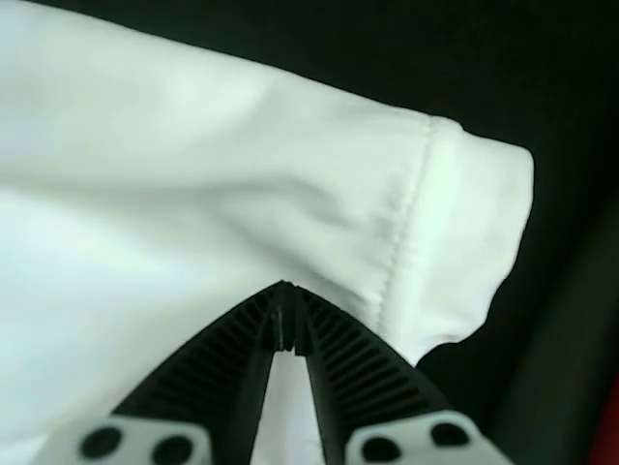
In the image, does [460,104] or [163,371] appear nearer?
[163,371]

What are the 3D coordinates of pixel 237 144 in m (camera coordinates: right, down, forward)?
(-0.025, -0.026, 0.129)

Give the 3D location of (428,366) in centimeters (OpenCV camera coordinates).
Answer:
(3.9, 4.8, 15.6)

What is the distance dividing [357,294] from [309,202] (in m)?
0.031

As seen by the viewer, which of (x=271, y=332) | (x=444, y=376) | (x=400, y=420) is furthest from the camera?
(x=444, y=376)

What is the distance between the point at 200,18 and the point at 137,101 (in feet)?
0.097

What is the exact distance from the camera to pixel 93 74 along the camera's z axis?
0.126m

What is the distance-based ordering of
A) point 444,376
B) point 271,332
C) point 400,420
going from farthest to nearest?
1. point 444,376
2. point 271,332
3. point 400,420

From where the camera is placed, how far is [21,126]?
12.6cm

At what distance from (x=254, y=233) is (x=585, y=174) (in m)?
0.106

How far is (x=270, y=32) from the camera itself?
0.409 feet

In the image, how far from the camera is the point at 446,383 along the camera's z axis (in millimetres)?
159

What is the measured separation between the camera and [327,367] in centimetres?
9.6

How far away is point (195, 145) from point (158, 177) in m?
0.015

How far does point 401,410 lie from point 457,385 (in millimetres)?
83

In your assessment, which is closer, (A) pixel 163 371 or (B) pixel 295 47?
(A) pixel 163 371

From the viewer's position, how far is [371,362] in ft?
0.317

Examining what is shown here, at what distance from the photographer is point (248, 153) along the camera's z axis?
0.422ft

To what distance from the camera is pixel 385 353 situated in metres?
0.099

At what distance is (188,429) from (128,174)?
81mm

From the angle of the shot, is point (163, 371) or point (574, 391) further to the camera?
point (574, 391)

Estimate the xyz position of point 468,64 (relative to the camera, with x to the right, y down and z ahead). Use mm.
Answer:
(43, -49, 129)

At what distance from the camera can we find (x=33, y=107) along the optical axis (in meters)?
0.126
